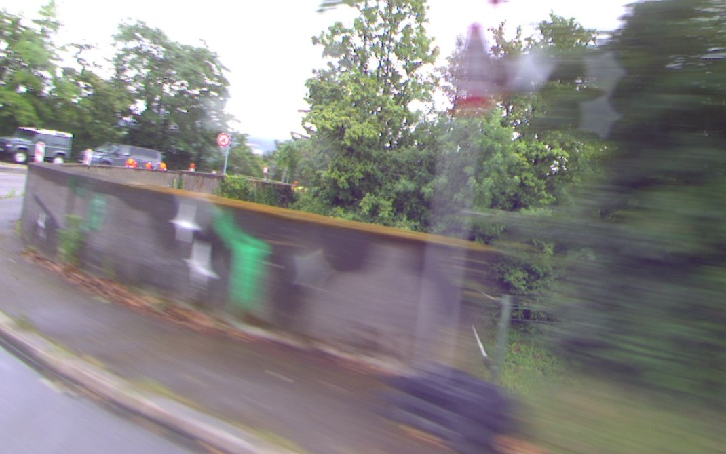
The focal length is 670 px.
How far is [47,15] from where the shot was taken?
4226cm

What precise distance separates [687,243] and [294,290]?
3218 millimetres

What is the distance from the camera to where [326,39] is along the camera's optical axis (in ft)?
118

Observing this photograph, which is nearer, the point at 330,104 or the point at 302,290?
the point at 302,290

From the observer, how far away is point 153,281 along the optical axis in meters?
7.02

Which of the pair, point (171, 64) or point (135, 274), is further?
point (171, 64)

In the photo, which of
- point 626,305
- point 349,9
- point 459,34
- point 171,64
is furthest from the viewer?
point 171,64

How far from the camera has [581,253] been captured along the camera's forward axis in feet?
20.0

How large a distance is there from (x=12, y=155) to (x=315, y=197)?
1631 centimetres

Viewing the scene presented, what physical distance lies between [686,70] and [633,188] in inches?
55.1

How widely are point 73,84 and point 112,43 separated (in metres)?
9.08

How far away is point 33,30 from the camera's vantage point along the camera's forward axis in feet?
140

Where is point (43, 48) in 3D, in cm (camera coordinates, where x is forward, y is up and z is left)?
(4251, 1027, 1874)

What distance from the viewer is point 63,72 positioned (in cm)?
4474

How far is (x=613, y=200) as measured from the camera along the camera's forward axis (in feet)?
17.4

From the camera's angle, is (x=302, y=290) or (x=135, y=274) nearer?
(x=302, y=290)

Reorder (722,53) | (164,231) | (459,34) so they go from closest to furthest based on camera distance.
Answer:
(459,34)
(722,53)
(164,231)

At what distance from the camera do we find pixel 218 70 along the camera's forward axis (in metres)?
49.7

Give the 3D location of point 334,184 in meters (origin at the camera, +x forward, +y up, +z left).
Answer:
(32.92, 2.00, 1.29)

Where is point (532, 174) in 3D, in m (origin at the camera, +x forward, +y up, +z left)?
(31.30, 2.44, -8.16)

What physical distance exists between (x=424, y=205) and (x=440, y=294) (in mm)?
29997

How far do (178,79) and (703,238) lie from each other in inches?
1822

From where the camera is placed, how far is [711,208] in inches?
174
